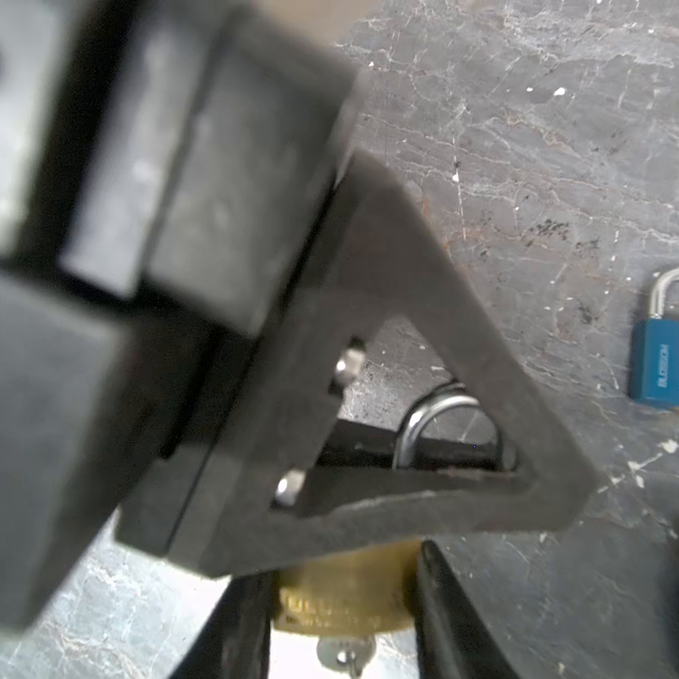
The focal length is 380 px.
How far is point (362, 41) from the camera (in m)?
0.246
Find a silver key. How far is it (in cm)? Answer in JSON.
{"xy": [343, 654], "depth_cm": 9.3}
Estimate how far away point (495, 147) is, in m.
0.214
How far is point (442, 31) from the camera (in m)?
0.240
